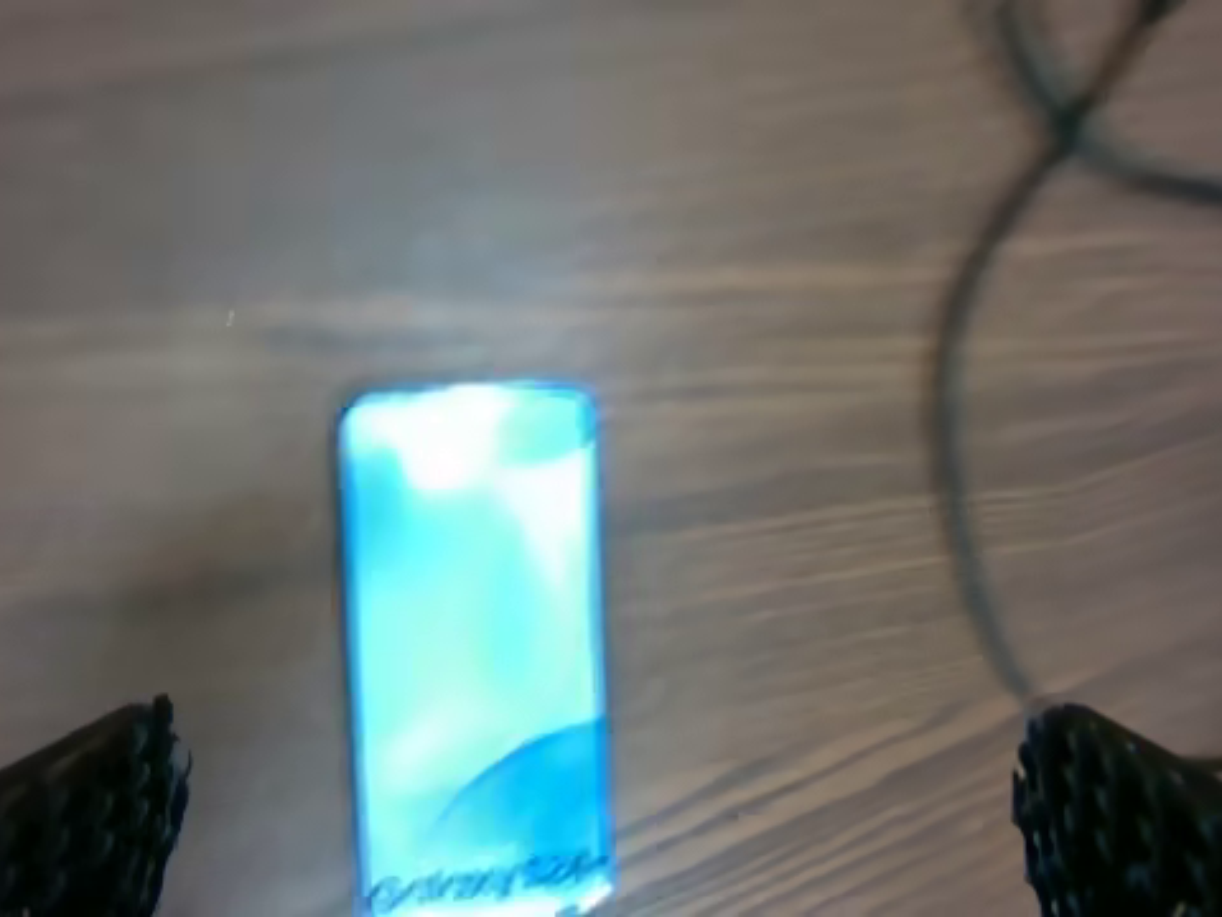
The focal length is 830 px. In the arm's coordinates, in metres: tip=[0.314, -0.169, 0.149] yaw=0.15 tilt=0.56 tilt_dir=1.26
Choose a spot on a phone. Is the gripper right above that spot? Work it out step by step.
Phone: pixel (477, 640)
Going straight down, the gripper lands at: (432, 592)
Offset right in the picture: about 0.013 m
Offset up in the picture: about -0.015 m
Picture right, in the arm's axes = (cos(yaw), sin(yaw)) = (cos(0.15), sin(0.15)) = (0.989, 0.149)
Picture up, in the arm's axes = (-sin(yaw), cos(yaw)) = (-0.149, 0.989)
Move = offset right * picture right + offset up * picture up = 0.013 * (0.989, 0.149) + (-0.015) * (-0.149, 0.989) = (0.015, -0.013) m
Target = tip + move = (0.314, -0.169) + (0.015, -0.013) = (0.329, -0.182) m
Length of the move = sqrt(0.015^2 + (-0.013)^2) = 0.01985 m
Lined up (within 0.02 m)? 0.01985 < 0.02, so yes
